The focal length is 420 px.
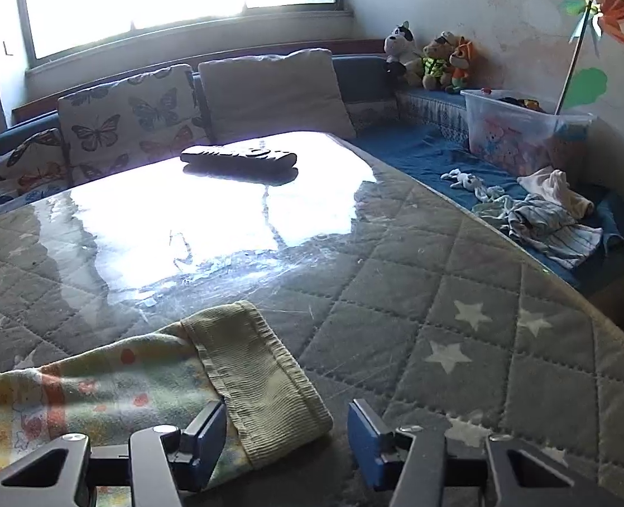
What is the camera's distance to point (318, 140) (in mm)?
554

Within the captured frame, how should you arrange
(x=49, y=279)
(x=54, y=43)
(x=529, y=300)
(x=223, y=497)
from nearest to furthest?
(x=223, y=497) → (x=529, y=300) → (x=49, y=279) → (x=54, y=43)

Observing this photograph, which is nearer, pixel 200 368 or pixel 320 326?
pixel 200 368

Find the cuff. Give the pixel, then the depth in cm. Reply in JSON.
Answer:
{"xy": [264, 366], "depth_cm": 18.4}

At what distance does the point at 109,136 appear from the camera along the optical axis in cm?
152.7

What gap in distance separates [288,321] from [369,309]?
0.047m

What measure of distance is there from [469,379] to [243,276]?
157 mm

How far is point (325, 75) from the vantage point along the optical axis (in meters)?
1.770

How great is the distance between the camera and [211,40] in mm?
2276

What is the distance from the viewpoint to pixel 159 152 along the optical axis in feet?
5.219

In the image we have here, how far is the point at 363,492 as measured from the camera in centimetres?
13.4

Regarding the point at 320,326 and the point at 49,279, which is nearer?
the point at 320,326

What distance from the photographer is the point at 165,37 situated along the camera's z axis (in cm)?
216.6

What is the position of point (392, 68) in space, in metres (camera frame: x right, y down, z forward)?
(0.401, -0.922, 1.888)

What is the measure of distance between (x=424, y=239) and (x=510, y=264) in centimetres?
6.7

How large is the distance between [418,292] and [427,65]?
1.844 metres

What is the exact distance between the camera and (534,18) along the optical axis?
1215 millimetres

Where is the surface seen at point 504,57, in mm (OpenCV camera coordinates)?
(793, -828, 1440)
